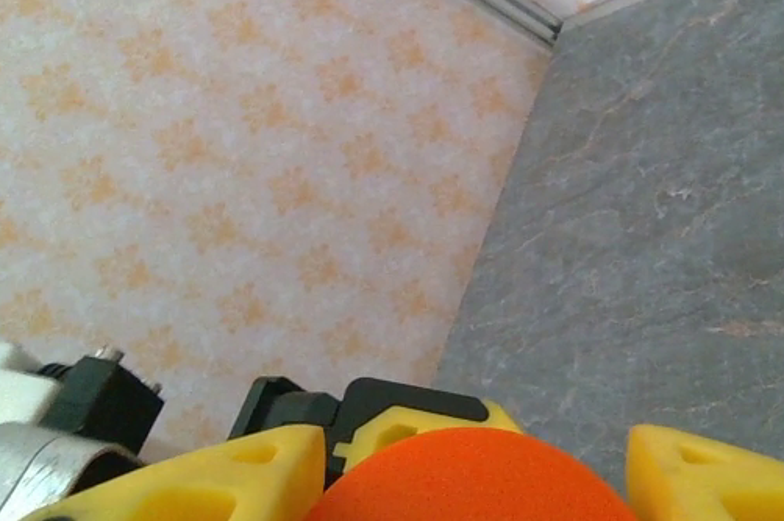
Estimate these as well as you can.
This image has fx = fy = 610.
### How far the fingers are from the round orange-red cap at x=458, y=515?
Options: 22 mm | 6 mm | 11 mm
22 mm

